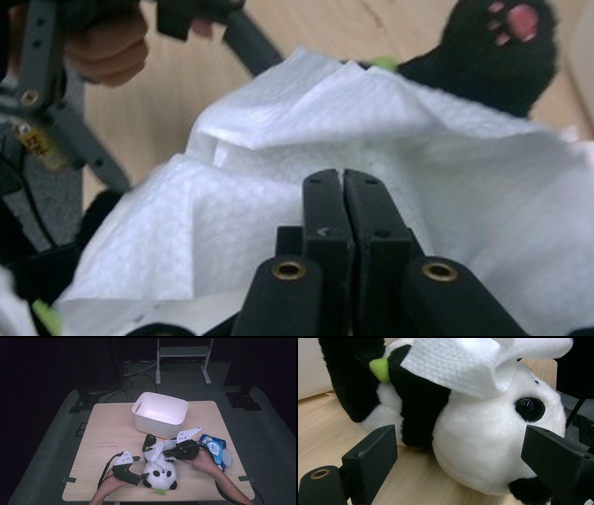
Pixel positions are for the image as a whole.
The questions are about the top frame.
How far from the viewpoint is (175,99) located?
1.102 feet

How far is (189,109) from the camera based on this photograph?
32.8cm

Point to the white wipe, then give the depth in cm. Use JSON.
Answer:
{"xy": [425, 192], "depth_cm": 13.3}

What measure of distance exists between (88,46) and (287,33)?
0.644 feet

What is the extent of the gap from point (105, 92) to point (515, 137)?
0.327 metres

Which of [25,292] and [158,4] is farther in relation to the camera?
[25,292]

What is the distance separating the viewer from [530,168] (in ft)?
0.429

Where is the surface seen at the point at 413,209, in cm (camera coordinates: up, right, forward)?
(-1.2, 3.5, 12.3)

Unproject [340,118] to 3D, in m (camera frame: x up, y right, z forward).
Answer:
(0.015, 0.013, 0.124)

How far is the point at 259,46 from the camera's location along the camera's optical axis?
0.202 meters

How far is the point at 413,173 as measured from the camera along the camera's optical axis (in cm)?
13.1

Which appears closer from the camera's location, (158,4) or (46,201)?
(158,4)

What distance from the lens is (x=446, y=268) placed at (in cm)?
7.0

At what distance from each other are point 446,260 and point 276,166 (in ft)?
0.226

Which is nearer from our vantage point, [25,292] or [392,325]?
[392,325]

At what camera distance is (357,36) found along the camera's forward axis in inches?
14.04

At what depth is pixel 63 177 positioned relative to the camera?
118.5cm

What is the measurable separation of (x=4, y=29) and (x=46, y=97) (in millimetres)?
39
